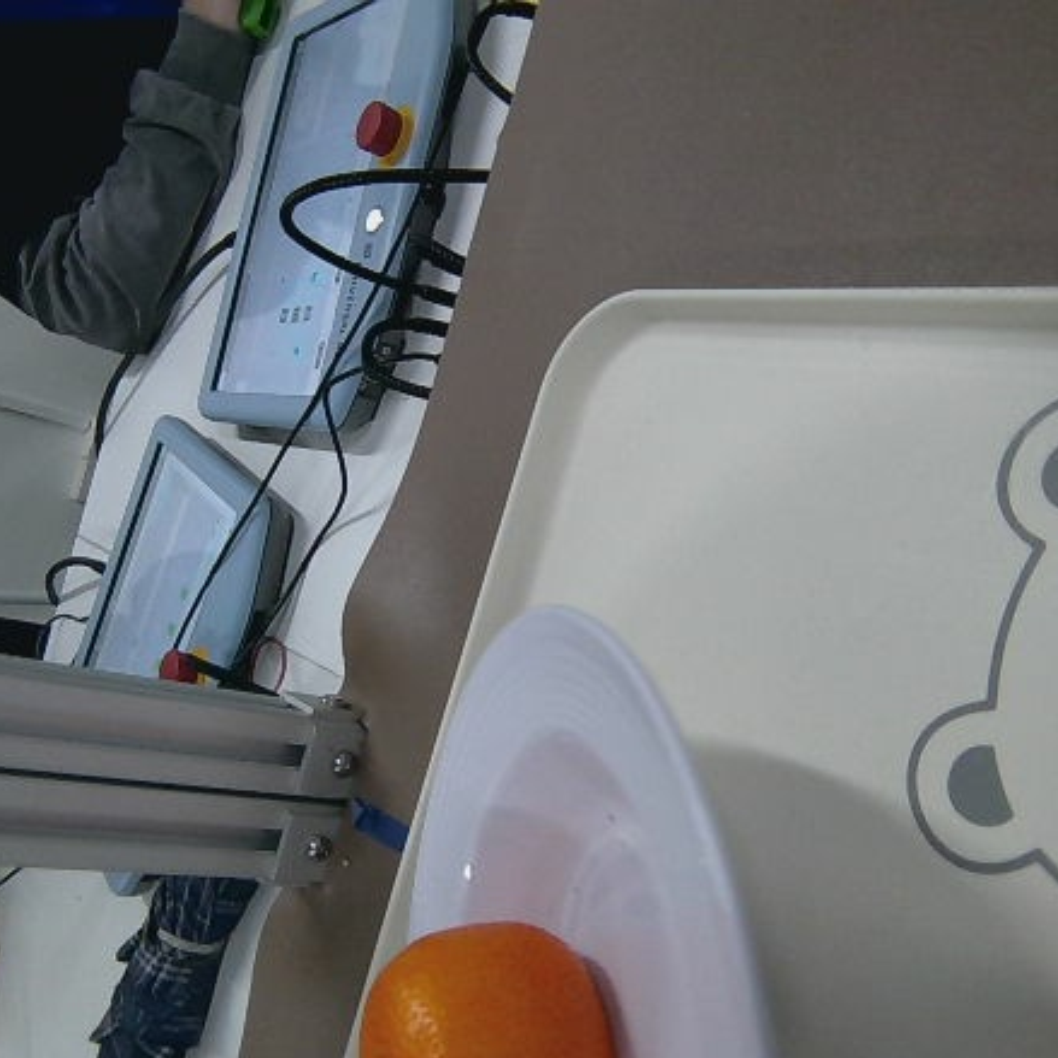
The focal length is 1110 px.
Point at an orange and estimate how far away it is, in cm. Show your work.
Location: (483, 1030)
Edge pixels: (360, 1039), (613, 1039)
Span in the image = 613 - 360 = 253 px
Real span: about 4.6 cm
Distance = focal length * real span / span in the image = 1110 * 4.6 / 253 = 20.2 cm
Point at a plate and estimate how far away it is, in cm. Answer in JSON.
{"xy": [569, 818], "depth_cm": 26.0}
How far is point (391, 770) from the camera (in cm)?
39.8
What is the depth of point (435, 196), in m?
0.64
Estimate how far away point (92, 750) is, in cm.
35.9
